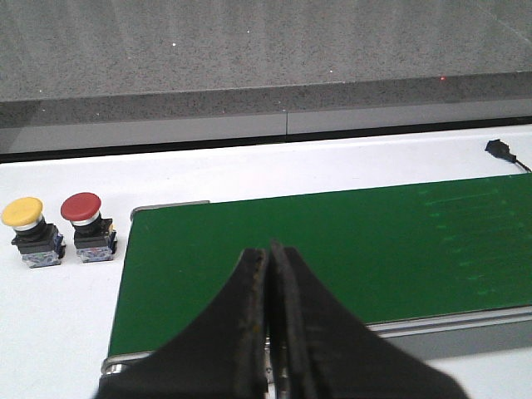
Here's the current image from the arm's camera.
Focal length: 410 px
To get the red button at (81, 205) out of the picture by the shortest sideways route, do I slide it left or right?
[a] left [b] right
a
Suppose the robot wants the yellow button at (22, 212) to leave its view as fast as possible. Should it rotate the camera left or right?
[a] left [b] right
b
